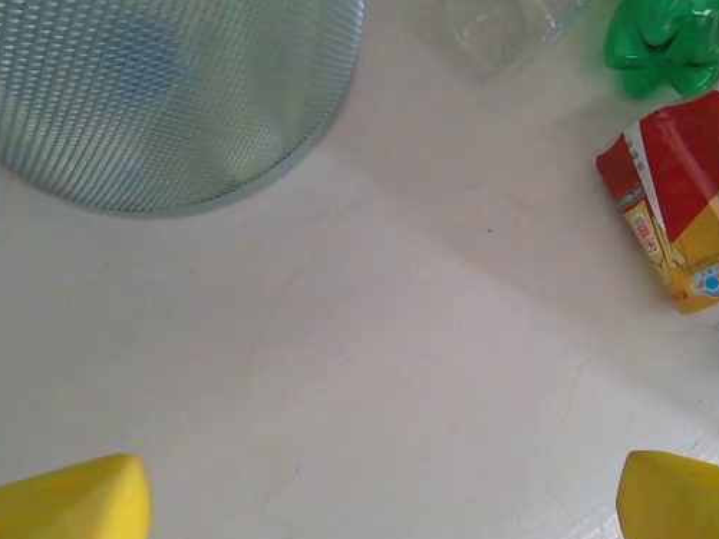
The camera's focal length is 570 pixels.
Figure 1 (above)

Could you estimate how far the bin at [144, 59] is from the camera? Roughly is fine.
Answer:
around 16 cm
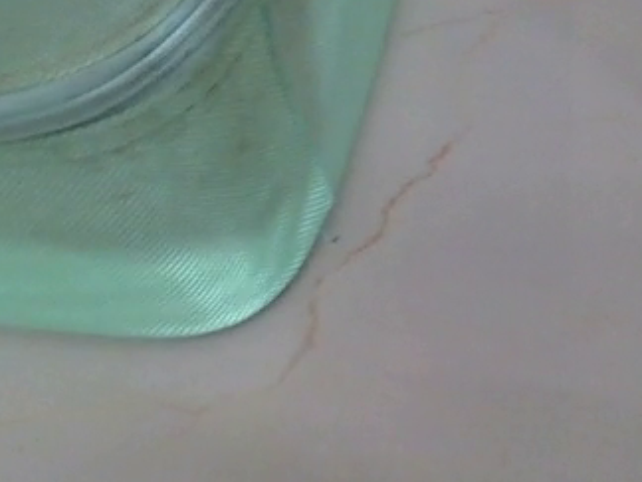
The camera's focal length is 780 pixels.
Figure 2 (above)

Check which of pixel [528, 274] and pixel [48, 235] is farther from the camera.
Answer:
pixel [528, 274]
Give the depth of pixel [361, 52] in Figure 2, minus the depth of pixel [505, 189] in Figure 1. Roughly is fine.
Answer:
-4 cm
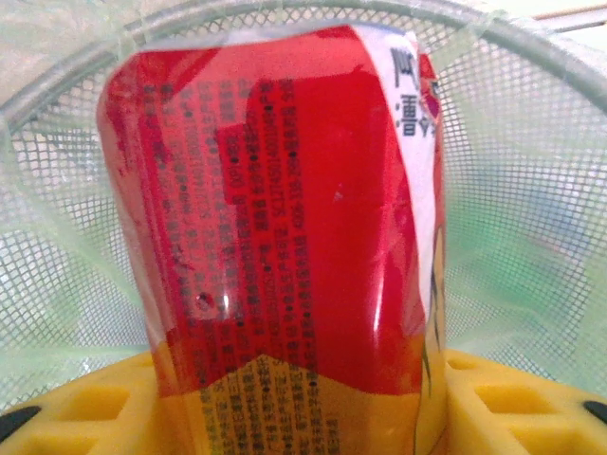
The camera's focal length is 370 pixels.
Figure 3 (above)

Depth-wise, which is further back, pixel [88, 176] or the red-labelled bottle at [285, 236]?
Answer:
pixel [88, 176]
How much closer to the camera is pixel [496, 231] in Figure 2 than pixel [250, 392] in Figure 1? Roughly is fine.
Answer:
5 cm
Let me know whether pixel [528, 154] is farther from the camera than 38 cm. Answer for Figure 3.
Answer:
nope
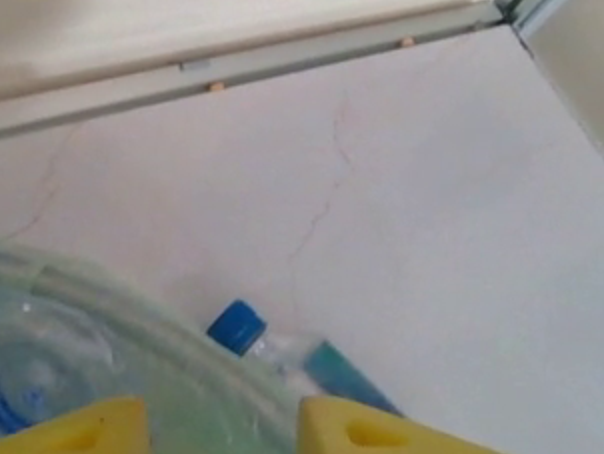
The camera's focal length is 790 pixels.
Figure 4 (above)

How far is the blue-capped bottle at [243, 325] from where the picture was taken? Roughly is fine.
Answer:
around 45 cm
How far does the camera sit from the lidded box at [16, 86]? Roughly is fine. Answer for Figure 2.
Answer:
around 15 cm
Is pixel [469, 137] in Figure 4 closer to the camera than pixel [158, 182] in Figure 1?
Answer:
nope
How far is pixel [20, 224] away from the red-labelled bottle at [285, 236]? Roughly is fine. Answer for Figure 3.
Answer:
around 12 cm
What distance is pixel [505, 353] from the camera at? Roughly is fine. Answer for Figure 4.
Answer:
around 57 cm
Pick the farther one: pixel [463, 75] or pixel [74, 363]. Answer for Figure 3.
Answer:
pixel [74, 363]
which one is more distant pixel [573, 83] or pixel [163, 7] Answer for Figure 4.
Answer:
pixel [573, 83]
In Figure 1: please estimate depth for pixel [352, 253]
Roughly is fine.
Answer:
around 29 cm
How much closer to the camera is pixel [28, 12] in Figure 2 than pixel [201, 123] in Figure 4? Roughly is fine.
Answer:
38 cm
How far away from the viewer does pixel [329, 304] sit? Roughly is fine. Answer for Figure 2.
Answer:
around 21 cm
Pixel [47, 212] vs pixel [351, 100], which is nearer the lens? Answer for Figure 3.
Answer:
pixel [351, 100]
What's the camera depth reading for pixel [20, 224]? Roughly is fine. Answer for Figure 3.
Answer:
around 13 cm
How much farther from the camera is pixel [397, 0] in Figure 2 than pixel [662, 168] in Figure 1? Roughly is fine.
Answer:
5 cm
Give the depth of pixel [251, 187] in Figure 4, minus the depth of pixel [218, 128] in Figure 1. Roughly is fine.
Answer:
32 cm
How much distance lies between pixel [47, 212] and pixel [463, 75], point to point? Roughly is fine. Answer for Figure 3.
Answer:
around 17 cm
